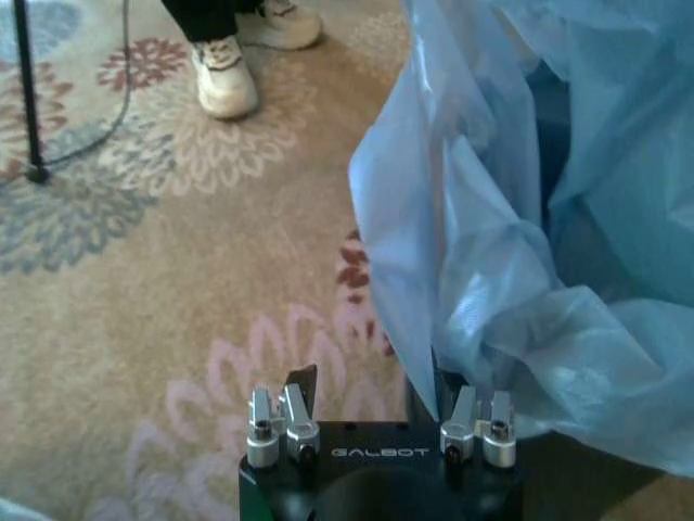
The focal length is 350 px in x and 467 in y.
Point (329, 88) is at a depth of 77 centimeters.
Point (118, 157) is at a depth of 65 centimeters.
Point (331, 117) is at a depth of 71 centimeters.
